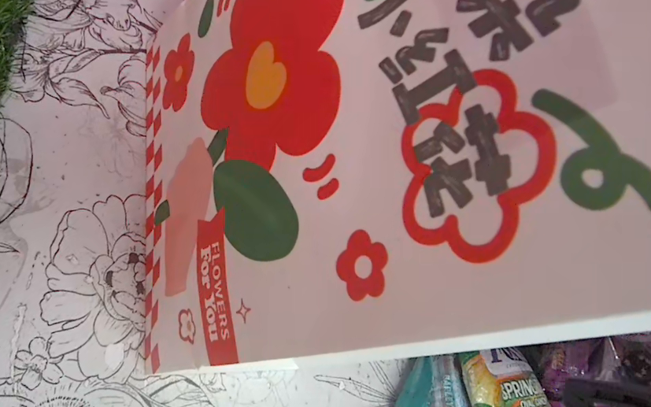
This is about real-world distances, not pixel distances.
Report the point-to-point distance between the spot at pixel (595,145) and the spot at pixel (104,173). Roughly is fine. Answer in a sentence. The distance separating the spot at pixel (595,145) and the spot at pixel (104,173) is roughly 26 cm.
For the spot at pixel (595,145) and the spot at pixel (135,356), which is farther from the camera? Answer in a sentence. Of the spot at pixel (595,145) and the spot at pixel (135,356), the one with the larger depth is the spot at pixel (135,356).
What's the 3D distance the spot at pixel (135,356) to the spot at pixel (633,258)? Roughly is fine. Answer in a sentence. A string stretched from the spot at pixel (135,356) to the spot at pixel (633,258) would measure 25 cm.
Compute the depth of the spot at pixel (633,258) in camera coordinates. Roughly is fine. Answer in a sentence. The image puts the spot at pixel (633,258) at a depth of 13 cm.
